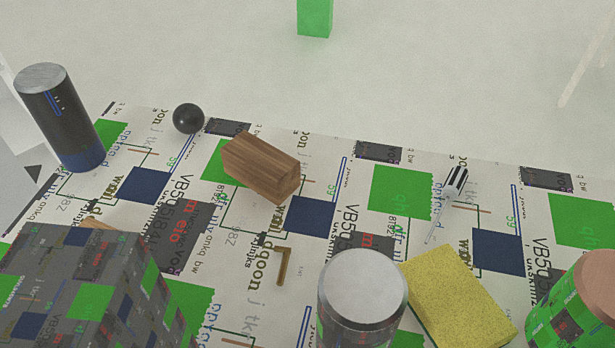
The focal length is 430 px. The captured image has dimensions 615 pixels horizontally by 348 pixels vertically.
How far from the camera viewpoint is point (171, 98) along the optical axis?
5.709 feet

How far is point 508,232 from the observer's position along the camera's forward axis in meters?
0.49

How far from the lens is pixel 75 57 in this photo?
1.93 metres

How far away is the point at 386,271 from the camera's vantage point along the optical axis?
1.053 ft

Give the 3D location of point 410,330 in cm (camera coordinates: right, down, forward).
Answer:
(9.8, 15.0, 41.5)

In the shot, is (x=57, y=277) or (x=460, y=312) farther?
(x=460, y=312)

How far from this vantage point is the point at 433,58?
192.6cm

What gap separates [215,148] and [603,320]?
0.45 meters

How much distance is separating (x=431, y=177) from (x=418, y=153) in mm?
43

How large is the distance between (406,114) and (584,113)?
690 millimetres

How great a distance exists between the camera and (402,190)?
1.738ft

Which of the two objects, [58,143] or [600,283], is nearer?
[600,283]

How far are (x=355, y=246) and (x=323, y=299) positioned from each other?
174mm

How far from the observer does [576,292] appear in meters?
0.33

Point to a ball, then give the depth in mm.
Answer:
(188, 118), 564 mm

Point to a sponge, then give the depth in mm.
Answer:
(454, 302), 408 mm

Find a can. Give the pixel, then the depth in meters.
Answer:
(360,300), 0.306 meters

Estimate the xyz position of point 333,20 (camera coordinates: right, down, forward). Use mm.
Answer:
(131, -758, 2141)

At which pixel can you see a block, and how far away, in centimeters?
[261, 167], 49.5 centimeters

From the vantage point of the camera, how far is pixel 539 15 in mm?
2173
